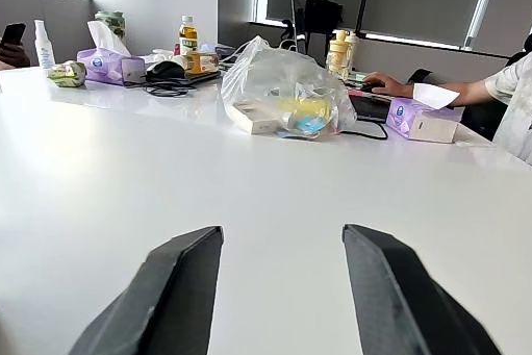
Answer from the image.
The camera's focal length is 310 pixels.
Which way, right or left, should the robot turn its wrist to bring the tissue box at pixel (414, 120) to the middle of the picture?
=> right
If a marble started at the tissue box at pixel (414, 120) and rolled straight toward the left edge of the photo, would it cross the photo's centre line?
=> yes
